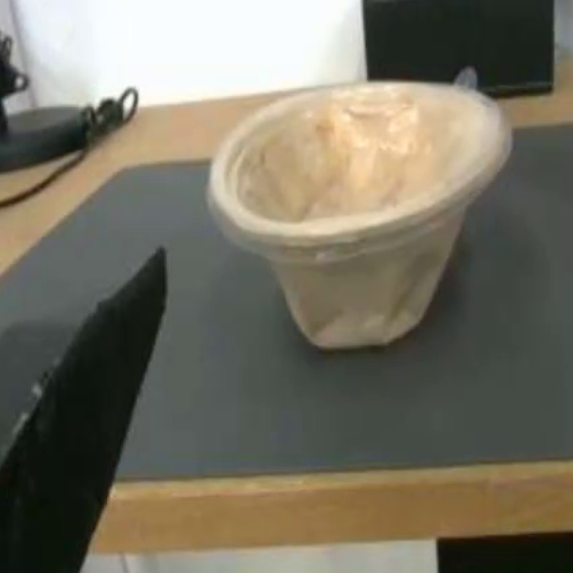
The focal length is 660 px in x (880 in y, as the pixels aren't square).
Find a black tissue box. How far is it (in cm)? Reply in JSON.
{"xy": [428, 31], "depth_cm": 69.6}
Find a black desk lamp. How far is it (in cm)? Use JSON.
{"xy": [35, 137], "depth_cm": 69.9}
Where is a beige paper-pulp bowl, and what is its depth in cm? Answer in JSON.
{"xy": [351, 184], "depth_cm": 42.1}
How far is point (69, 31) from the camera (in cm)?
88.7
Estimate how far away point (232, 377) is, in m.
0.333
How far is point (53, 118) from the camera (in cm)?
73.6
